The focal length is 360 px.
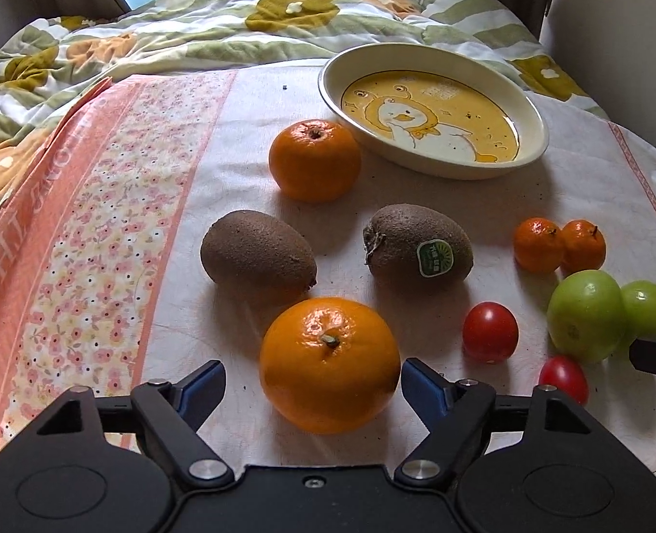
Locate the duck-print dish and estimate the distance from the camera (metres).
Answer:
(436,108), 0.299 metres

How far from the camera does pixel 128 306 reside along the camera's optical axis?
19.7cm

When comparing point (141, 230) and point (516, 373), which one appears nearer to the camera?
point (516, 373)

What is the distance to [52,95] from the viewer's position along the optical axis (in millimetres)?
682

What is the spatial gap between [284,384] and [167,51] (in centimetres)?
89.2

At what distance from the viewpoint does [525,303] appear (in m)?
0.203

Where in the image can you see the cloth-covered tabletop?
(417, 437)

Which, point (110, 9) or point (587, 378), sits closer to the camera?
point (587, 378)

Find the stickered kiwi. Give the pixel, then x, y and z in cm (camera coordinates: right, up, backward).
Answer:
(418, 249), at (4.4, 0.9, -17.4)

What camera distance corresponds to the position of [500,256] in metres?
0.221

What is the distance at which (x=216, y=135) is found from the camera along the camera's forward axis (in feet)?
0.921

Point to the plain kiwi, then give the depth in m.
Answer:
(258, 257), 0.177 m

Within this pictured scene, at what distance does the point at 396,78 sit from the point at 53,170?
1.137 feet

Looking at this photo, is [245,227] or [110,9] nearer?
[245,227]

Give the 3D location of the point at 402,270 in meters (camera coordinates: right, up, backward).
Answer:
(0.037, -0.002, -0.177)

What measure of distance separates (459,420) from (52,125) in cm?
96.3

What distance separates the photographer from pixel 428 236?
0.577 feet

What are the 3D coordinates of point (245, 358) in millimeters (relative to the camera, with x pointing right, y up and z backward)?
(-43, -49, -183)

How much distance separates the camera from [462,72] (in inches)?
12.57

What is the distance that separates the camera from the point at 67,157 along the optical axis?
27.4 centimetres

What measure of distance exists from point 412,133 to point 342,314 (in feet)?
0.630
